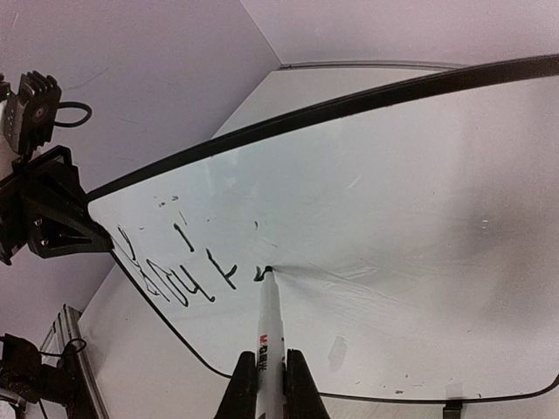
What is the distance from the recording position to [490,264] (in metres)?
0.095

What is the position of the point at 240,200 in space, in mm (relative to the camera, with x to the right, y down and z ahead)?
(-14, -4, 127)

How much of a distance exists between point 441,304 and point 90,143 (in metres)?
0.571

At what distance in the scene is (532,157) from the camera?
0.226 ft

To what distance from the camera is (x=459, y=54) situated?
0.368 metres

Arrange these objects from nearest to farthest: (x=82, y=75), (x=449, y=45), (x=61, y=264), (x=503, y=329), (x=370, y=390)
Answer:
1. (x=503, y=329)
2. (x=370, y=390)
3. (x=449, y=45)
4. (x=82, y=75)
5. (x=61, y=264)

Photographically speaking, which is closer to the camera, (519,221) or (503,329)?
(519,221)

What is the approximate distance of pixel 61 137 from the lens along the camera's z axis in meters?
0.438

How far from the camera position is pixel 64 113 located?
1.404 ft

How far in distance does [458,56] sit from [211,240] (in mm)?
473

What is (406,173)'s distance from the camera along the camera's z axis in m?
0.091

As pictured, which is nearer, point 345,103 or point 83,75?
point 345,103

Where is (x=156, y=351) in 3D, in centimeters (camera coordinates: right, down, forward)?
(-15.9, 19.3, 36.1)

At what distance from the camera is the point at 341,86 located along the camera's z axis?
48.0 centimetres

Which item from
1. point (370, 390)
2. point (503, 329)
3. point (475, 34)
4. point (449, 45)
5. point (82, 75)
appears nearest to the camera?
point (503, 329)

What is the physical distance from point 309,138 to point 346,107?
0.017 meters

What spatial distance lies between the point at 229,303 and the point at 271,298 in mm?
63

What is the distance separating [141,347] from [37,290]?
0.310 metres

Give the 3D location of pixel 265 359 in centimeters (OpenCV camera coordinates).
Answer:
(-0.3, 4.9, 9.1)

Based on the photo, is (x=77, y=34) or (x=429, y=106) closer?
(x=429, y=106)

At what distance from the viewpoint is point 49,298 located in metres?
0.496

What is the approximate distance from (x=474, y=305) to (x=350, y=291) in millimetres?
59

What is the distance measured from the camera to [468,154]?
7.8 cm
